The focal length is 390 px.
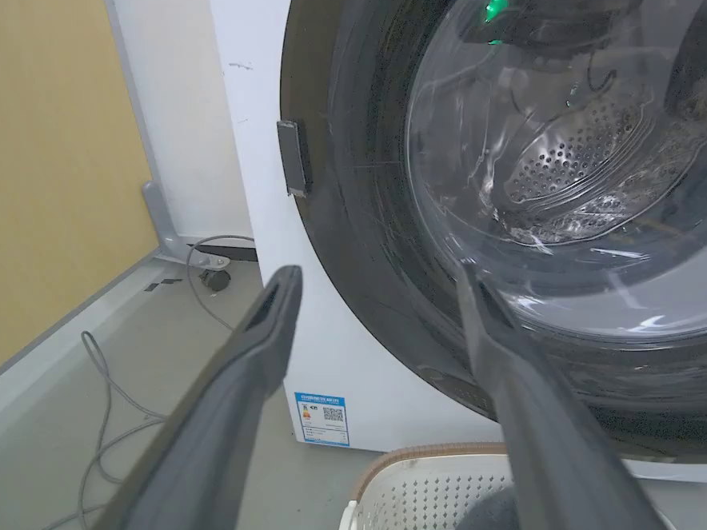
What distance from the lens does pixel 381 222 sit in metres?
0.349

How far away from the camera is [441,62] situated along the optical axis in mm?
298

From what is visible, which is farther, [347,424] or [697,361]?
[347,424]

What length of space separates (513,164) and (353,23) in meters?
0.190

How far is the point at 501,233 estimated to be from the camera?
0.385m

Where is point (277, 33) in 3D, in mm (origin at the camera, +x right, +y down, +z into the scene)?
(-59, -179, 300)

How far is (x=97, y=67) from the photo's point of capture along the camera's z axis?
81.5cm

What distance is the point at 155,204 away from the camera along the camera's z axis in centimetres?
101.3

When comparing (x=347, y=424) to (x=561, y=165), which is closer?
(x=561, y=165)

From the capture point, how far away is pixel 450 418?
1.632 feet

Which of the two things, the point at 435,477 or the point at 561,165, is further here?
the point at 435,477

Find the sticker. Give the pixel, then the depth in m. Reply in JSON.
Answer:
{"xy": [322, 418], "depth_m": 0.552}

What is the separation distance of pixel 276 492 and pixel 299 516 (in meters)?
0.051

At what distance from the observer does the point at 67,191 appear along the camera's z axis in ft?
2.612

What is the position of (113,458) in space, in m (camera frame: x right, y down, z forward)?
(-0.378, 0.305, 0.641)

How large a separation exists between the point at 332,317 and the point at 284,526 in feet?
1.011

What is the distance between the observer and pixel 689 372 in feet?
1.123

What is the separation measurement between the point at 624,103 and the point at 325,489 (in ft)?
1.939
